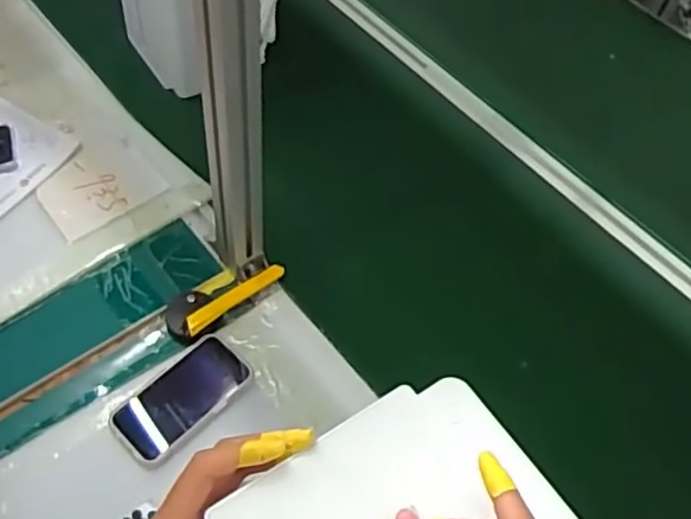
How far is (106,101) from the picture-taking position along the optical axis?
1023 mm

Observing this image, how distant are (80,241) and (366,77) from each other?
0.466m

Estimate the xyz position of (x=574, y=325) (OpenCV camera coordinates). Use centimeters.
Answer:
(29.7, 8.6, 93.7)

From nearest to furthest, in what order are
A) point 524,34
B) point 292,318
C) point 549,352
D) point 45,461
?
point 45,461, point 292,318, point 549,352, point 524,34

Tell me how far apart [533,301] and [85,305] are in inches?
22.34

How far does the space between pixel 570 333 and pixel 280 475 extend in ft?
2.106

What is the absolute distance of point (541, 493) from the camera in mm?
389

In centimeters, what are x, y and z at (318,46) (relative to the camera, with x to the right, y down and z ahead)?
(-4.1, -31.4, 105.8)

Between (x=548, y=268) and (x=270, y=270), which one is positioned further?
(x=548, y=268)

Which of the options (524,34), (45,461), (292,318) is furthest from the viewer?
(524,34)

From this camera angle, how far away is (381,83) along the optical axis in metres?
1.039

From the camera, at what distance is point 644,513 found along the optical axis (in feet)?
2.781

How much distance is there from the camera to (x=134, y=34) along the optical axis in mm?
1034

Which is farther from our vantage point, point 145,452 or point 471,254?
point 471,254

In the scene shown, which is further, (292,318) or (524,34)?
(524,34)

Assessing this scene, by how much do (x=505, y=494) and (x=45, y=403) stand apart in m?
0.592

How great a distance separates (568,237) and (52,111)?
0.724m

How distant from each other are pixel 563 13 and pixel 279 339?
0.844 meters

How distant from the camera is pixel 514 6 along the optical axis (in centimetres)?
130.3

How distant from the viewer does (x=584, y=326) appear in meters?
0.933

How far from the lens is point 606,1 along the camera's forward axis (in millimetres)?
1271

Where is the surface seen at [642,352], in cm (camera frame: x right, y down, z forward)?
(37.1, 11.7, 90.5)

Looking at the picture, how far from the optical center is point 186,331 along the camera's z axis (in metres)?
0.802
